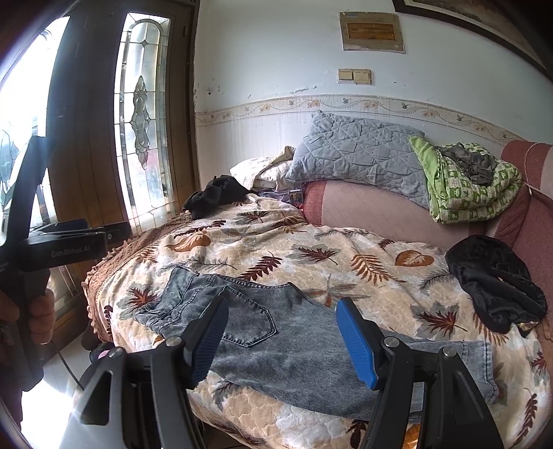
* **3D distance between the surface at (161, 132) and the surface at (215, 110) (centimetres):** 40.8
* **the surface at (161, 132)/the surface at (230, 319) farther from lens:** surface at (161, 132)
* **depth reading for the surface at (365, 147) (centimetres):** 74.1
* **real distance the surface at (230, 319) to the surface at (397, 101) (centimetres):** 112.7
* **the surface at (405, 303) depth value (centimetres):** 40.6
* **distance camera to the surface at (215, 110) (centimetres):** 121.7
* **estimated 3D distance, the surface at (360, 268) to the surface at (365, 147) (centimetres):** 50.8
